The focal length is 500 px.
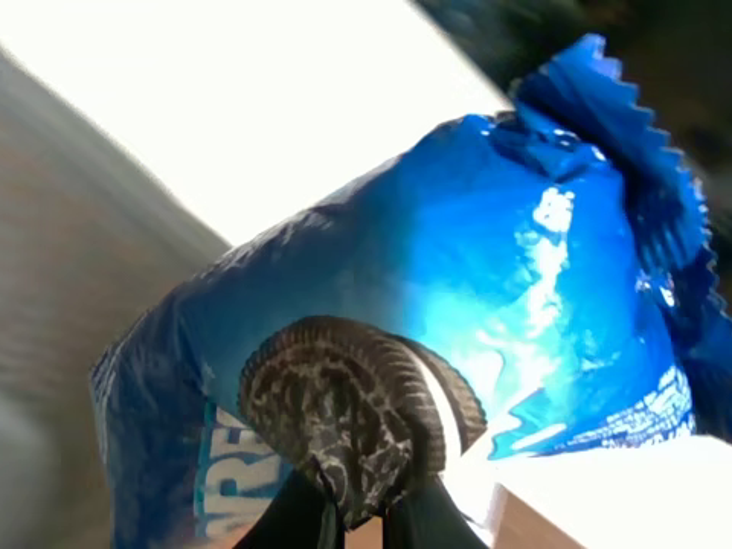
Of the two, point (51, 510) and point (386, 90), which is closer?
point (51, 510)

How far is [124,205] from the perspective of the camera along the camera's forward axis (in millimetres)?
583

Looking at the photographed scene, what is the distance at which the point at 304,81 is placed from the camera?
474 mm

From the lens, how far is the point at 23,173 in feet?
1.710

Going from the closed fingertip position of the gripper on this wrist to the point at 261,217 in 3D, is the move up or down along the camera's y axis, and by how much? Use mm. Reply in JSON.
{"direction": "up", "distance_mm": 100}

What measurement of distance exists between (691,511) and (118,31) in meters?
0.978

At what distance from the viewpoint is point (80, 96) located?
528 millimetres

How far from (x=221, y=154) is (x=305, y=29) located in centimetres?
16.1

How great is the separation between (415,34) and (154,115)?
0.930 feet

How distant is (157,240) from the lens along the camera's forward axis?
1.950ft

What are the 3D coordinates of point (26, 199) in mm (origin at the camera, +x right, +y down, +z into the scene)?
(-355, -79, 508)

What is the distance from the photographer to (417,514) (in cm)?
6.1

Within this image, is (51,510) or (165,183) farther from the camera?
(165,183)

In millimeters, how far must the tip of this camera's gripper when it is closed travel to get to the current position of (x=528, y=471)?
746

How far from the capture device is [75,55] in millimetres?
500

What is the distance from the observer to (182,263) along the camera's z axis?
600 mm

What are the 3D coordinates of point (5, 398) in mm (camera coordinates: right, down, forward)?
(-293, 101, 393)

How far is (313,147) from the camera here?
50.8cm

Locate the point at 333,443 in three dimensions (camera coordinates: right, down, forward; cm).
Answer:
(-0.5, 2.5, 7.3)

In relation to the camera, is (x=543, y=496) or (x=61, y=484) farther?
(x=543, y=496)

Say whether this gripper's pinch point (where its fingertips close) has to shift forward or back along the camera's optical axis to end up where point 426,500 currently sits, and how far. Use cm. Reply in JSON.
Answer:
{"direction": "back", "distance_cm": 3.0}

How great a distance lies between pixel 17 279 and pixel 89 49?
0.240 meters

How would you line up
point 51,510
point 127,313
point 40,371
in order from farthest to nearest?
point 127,313 > point 40,371 > point 51,510

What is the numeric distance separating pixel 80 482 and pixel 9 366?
116mm

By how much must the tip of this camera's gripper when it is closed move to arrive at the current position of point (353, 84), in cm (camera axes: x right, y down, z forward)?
(-1.0, -21.4, 37.3)

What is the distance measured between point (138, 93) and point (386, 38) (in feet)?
0.872

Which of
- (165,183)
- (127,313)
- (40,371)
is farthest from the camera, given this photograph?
(165,183)
